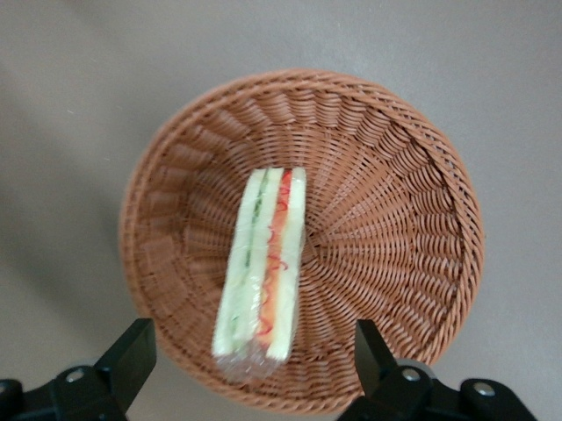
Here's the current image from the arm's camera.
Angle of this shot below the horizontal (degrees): 78
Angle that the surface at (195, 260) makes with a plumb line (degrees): 87
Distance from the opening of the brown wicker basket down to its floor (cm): 4
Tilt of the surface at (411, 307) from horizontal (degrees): 55
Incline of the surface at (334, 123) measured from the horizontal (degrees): 54
